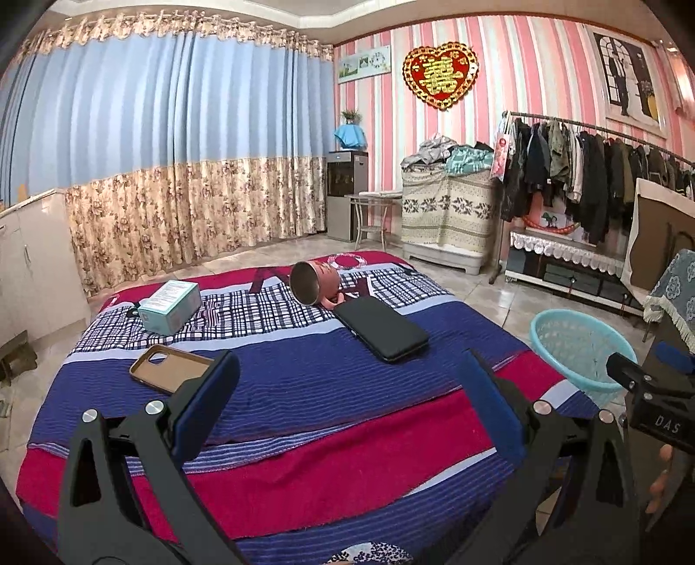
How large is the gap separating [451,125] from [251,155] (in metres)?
1.98

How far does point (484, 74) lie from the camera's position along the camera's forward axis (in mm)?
1713

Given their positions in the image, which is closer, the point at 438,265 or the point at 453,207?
the point at 453,207

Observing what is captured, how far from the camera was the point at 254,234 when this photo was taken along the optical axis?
104.84 inches

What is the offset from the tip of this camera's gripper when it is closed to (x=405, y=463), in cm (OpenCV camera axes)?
(5.2, 12.9, 6.0)

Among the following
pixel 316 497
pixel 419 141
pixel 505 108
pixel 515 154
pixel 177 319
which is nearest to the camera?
pixel 316 497

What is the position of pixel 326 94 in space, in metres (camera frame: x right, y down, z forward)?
(-0.257, -2.232, 2.752)

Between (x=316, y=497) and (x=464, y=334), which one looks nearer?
(x=316, y=497)

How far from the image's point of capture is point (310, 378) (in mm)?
298

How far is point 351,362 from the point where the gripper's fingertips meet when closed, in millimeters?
210

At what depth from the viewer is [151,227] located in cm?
180.8

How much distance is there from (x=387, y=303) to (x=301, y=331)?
0.540ft

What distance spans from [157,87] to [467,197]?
109.53 inches

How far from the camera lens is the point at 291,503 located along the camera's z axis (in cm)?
15.4

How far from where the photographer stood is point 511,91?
5.309ft

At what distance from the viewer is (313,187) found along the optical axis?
9.802 ft

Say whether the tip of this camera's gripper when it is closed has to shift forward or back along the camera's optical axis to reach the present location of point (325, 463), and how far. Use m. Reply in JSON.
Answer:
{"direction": "forward", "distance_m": 0.063}

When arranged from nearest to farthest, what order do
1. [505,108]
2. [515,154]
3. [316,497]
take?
[316,497] < [515,154] < [505,108]

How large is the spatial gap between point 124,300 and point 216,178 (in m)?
2.13

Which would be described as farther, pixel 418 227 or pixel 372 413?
pixel 418 227

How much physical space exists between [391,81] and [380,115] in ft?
1.41

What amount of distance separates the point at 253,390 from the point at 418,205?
2.12 metres

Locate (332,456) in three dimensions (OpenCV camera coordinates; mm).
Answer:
(-13, 160, 199)

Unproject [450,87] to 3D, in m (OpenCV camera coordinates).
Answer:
(1.002, -1.831, 1.985)

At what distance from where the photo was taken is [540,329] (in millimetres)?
423

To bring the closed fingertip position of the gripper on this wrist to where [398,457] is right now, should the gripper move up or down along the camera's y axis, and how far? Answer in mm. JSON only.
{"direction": "down", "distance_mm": 126}

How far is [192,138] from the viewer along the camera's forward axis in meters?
1.85
